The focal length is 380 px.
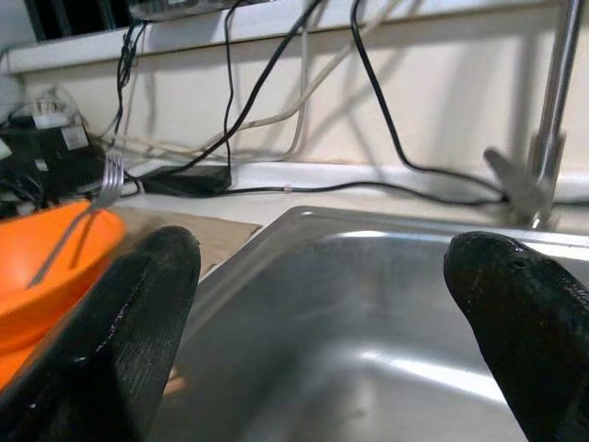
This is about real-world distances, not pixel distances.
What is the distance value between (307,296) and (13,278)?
0.934ft

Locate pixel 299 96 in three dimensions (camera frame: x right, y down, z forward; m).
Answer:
(0.007, -0.167, 0.502)

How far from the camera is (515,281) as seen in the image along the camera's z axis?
0.07 meters

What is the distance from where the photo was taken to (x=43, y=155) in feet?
2.02

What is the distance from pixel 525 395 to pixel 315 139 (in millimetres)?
476

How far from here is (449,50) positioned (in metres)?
0.41

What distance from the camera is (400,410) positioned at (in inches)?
16.24

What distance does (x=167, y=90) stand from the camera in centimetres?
59.6

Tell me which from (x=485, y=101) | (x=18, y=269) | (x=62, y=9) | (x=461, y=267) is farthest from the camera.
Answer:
(x=62, y=9)

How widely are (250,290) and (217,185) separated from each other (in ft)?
0.81

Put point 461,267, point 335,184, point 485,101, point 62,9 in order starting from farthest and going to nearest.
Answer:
point 62,9 > point 335,184 > point 485,101 > point 461,267

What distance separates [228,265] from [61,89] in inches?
23.91

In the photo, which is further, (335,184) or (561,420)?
(335,184)

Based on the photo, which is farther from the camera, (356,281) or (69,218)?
(356,281)

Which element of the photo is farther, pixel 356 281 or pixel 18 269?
pixel 356 281

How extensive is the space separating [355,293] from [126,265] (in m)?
0.39

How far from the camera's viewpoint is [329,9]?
410 mm

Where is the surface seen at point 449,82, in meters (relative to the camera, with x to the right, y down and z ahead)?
(0.175, -0.156, 0.420)

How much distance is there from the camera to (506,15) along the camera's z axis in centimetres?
37.1

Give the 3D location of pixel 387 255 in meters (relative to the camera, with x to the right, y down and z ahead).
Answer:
(0.103, 0.038, 0.415)

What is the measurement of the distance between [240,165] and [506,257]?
20.67 inches

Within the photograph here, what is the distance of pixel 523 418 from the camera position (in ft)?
0.24

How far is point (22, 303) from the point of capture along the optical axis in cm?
22.1
